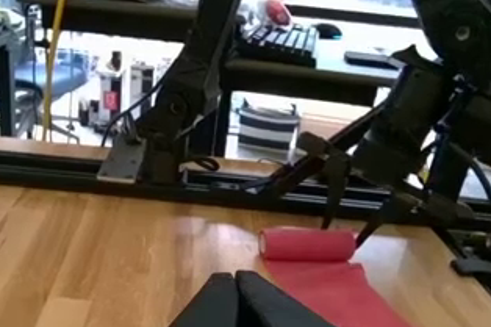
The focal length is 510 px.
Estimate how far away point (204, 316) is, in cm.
8.0
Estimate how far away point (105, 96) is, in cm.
343.1
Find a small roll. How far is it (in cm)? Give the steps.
Position in the image: (290, 243)
Edges: (260, 243), (355, 246)
Span in pixels = sqrt((355 - 260)^2 + (246 - 243)^2) = 95 px
True span ≈ 10.8 cm
Depth = focal length * true span / span in pixels = 510 * 10.8 / 95 = 58.0 cm
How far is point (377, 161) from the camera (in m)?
0.511
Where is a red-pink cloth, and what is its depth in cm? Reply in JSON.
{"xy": [329, 287], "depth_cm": 53.5}
